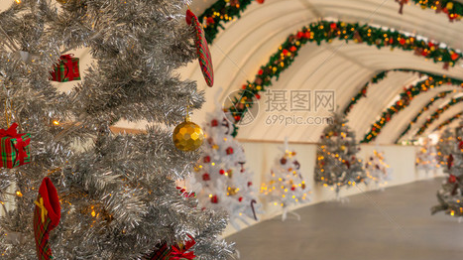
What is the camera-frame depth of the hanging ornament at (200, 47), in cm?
241.0
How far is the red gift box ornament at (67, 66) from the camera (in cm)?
239.5
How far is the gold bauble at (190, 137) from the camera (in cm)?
230.3
